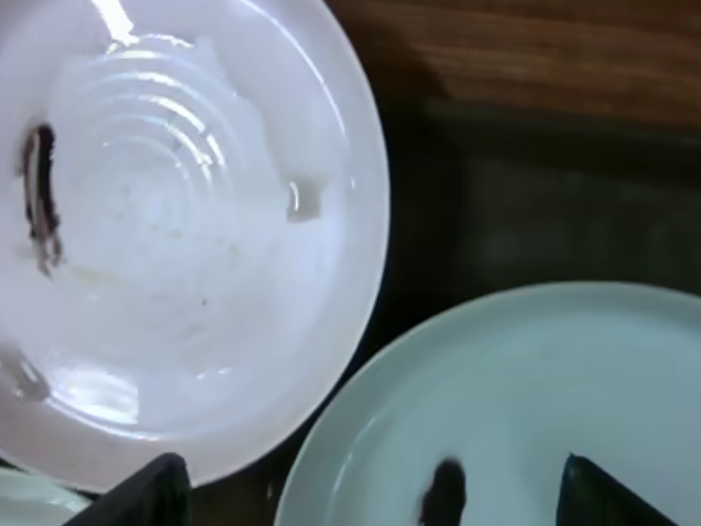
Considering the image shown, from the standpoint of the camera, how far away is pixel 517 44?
0.656 feet

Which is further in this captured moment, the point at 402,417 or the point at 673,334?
the point at 402,417

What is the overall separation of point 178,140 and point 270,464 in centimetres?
11.2

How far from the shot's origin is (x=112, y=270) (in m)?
0.212

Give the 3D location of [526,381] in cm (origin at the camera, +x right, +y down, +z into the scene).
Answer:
(5.3, 3.6, 18.3)

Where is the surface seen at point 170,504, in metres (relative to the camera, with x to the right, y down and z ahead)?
(-0.025, 0.034, 0.087)

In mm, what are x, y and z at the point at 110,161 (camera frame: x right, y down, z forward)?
(-82, -35, 211)

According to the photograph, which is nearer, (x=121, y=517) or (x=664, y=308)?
(x=121, y=517)

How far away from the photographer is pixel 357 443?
0.189 meters

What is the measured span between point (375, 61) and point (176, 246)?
0.303 ft

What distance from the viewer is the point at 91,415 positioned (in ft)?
0.686

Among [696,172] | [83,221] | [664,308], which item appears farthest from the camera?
[83,221]

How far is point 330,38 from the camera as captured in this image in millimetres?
169

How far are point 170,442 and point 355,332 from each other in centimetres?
7.4

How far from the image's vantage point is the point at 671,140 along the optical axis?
0.592 ft

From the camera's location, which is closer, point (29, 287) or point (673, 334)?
point (673, 334)

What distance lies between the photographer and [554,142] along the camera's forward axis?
190mm

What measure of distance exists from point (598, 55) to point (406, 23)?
65 mm

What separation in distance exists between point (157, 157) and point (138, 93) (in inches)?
0.89

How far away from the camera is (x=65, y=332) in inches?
8.51

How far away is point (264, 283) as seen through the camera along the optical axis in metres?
0.198

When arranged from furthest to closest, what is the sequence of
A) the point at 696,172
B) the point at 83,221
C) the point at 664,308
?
1. the point at 83,221
2. the point at 696,172
3. the point at 664,308

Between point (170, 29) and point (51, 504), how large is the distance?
0.159 meters
